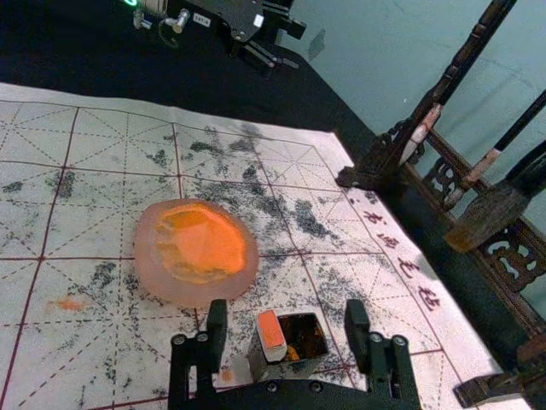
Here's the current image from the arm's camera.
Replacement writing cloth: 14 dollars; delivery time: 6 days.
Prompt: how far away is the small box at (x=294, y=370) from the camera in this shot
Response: about 191 mm

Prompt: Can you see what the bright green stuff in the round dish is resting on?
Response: It's orange, not green.

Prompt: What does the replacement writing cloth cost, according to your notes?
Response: 14 dollars.

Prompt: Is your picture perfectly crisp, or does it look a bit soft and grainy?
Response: A bit soft and grainy.

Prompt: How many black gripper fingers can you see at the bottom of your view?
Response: I can see two black gripper fingers.

